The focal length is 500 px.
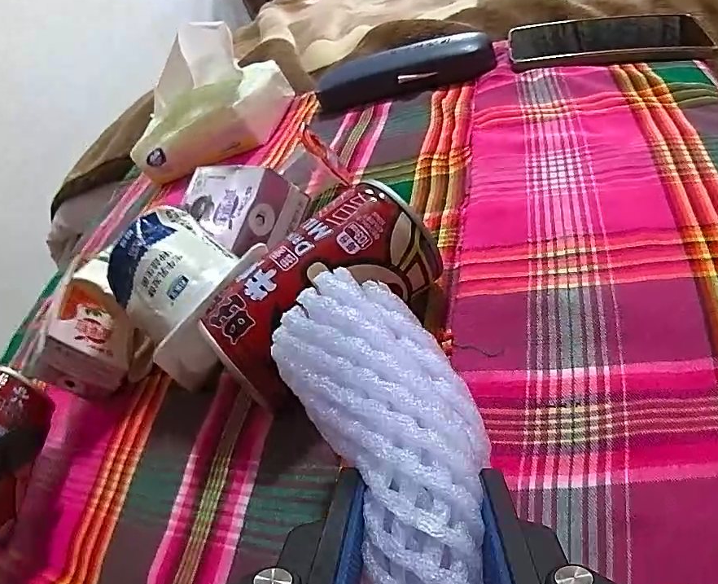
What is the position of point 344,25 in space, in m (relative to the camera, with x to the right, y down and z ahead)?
(-0.037, -0.496, 0.843)

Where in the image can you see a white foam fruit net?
[378,375]

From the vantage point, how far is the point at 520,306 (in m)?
0.181

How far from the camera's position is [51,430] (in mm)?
264

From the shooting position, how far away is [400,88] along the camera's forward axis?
363 mm

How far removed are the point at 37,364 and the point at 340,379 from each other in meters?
0.197

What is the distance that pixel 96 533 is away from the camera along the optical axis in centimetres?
19.1

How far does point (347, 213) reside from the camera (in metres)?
0.180

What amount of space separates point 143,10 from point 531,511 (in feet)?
6.945

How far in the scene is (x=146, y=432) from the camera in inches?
8.78

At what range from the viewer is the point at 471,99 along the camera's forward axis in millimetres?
318

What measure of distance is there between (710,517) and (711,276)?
93 mm

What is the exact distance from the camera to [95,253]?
427 millimetres

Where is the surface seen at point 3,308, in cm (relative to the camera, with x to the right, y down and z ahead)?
(-99.1, 0.4, 114.7)

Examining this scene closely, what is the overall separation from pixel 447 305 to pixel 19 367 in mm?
355

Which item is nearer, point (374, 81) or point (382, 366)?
point (382, 366)

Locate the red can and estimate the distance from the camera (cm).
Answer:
(7, 423), 20.0 cm

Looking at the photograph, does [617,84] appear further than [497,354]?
Yes

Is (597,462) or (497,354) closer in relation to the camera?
(597,462)

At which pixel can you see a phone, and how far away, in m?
(614, 37), 0.309 m
